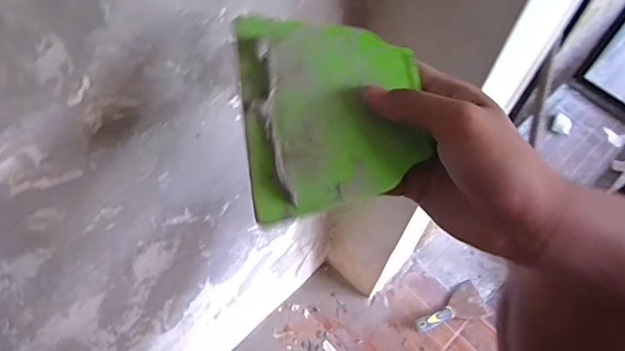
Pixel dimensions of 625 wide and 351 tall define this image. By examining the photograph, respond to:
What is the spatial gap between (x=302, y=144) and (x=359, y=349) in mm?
967

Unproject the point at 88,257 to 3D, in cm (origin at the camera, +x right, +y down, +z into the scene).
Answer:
(-20.3, 7.5, 42.9)

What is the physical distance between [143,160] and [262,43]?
0.572 ft

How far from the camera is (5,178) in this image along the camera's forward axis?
304mm

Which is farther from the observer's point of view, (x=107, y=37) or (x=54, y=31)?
(x=107, y=37)

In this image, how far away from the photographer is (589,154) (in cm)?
142.7

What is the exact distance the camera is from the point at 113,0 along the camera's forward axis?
276 millimetres

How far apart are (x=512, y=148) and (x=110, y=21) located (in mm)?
239

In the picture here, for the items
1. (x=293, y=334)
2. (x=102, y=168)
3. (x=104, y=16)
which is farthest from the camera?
(x=293, y=334)

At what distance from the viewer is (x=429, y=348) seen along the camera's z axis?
112.3 cm

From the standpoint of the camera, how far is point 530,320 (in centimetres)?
42.1

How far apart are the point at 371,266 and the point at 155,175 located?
2.519 ft

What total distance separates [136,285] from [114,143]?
0.238 metres

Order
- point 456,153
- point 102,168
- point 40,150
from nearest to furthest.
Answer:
point 456,153 < point 40,150 < point 102,168

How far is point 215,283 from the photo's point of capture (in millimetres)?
714

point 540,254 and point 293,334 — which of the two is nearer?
point 540,254

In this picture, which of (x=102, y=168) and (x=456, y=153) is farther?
(x=102, y=168)

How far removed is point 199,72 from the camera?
37.0 centimetres

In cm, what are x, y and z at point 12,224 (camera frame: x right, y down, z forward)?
(-21.3, 3.5, 33.7)

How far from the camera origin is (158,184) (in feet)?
1.415

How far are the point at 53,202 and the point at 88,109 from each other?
0.084 m

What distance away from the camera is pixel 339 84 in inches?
11.04

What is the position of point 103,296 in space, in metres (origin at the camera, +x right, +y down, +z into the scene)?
(-0.221, 0.128, 0.497)
